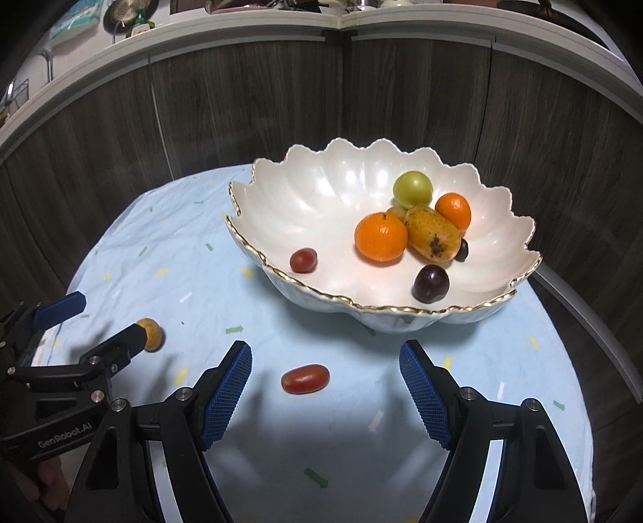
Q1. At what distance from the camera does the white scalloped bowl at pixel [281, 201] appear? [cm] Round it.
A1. Approximately 26cm.

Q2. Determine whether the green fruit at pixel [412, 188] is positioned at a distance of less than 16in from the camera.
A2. Yep

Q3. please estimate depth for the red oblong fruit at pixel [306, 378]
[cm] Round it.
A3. Close to 14cm.

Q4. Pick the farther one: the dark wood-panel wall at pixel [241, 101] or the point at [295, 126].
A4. The point at [295, 126] is the farther one.

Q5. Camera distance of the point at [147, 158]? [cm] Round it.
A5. Its depth is about 37cm.

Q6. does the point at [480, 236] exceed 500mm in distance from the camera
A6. Nope

